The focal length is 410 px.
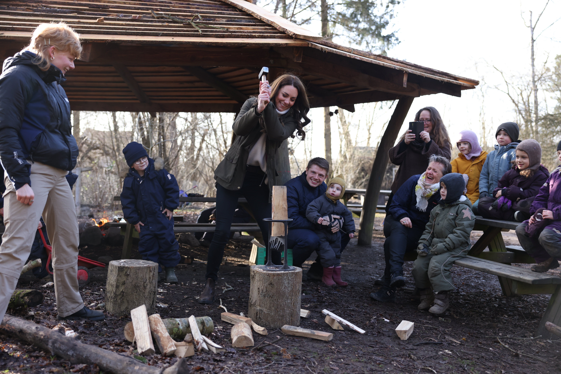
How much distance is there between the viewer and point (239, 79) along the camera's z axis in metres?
7.41

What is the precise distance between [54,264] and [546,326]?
3818 millimetres

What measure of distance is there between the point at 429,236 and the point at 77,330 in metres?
3.29

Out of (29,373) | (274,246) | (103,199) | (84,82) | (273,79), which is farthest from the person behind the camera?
(103,199)

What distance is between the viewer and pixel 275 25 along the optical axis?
5000 mm

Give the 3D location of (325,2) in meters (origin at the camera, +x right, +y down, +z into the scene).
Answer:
(1.64, -6.70, 14.82)

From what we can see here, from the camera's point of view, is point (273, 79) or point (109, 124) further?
point (109, 124)

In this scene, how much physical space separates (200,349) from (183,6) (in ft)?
16.3

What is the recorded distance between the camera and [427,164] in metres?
5.18

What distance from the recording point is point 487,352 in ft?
10.2

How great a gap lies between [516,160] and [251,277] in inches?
122

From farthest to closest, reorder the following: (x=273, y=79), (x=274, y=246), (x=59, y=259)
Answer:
1. (x=273, y=79)
2. (x=274, y=246)
3. (x=59, y=259)

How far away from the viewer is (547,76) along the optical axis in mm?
21953

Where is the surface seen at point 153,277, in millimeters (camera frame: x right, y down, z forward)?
(-1076, 762, 3449)

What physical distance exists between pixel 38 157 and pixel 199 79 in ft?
16.5

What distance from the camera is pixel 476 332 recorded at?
3570 mm

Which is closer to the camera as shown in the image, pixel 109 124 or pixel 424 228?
pixel 424 228

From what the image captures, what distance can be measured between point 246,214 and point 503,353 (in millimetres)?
4481

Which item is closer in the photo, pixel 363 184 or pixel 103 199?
pixel 103 199

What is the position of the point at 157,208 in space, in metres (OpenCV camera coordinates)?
(-1.50, 0.27, 4.98)

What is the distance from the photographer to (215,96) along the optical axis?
28.0 feet

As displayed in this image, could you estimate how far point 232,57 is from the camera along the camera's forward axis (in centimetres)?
517

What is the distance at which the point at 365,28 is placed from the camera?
14.2 m
